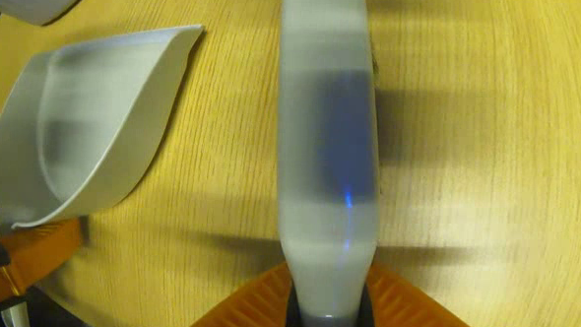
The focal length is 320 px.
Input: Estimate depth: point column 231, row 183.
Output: 171 millimeters.
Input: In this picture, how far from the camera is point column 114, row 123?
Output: 196 millimeters.
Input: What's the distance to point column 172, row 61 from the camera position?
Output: 163 millimeters.
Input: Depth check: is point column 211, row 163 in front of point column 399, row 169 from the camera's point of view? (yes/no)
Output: No.
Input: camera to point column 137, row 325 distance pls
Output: 187 millimeters.
